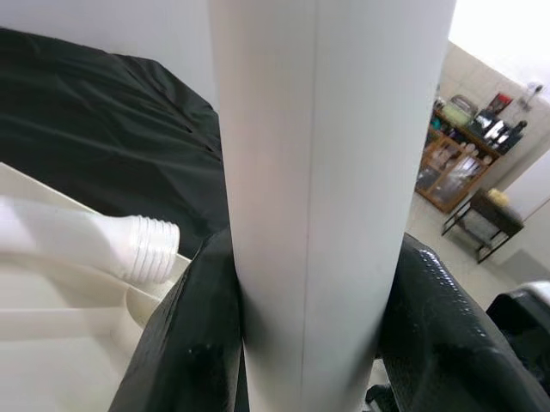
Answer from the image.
Seen from the camera, the spot at pixel (420, 116) lies at a depth of 0.055 metres.
Measured from the camera, the spot at pixel (258, 104) is 0.053 metres away.
The actual distance between the spot at pixel (300, 390) and the spot at pixel (258, 104) is close to 0.060 metres.
Of the two, the spot at pixel (432, 279) and the spot at pixel (116, 261), the farther is the spot at pixel (116, 261).
The spot at pixel (235, 208) has a depth from the camera of 0.062 metres.
A straight line from the spot at pixel (336, 271) to the spot at pixel (432, 279) would be 0.019 metres long.
